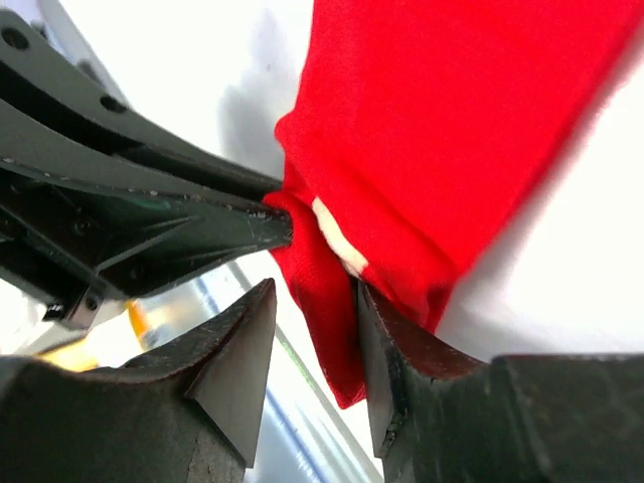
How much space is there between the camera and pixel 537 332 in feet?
0.31

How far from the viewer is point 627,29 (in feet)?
0.21

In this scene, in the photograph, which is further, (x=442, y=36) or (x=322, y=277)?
(x=322, y=277)

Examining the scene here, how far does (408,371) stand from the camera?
6.7 cm

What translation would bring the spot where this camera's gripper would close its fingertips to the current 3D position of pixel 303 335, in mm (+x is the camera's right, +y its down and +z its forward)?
(-9, 33, 62)

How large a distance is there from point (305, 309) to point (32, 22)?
60.7 cm

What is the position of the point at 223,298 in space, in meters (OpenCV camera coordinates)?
(-0.082, 0.045, 0.305)

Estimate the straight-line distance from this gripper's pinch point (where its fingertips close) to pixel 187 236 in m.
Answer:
0.06

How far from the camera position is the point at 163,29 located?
21.8cm

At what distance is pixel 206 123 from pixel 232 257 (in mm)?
93

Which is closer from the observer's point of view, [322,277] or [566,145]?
[566,145]

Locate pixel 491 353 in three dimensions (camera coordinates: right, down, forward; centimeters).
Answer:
(4.5, 3.2, 10.9)

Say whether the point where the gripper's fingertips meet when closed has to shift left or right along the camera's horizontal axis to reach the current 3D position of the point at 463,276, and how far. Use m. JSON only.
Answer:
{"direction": "right", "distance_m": 0.042}

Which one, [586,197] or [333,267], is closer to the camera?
[586,197]

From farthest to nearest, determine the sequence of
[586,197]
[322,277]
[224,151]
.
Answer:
1. [224,151]
2. [322,277]
3. [586,197]

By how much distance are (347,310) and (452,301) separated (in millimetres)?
39

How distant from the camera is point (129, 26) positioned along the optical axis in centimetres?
26.7

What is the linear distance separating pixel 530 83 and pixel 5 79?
0.508 ft

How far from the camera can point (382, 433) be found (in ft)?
0.26

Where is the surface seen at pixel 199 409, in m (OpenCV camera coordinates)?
(-0.022, 0.029, 0.066)

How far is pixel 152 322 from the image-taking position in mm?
750

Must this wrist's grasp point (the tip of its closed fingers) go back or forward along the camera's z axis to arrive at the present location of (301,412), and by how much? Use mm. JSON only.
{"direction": "forward", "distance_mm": 103}

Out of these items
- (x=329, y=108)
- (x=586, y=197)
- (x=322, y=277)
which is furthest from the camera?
(x=322, y=277)

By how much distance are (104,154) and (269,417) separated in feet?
0.82

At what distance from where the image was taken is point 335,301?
0.457ft

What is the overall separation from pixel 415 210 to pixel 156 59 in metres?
0.21

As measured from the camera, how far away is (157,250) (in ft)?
0.54
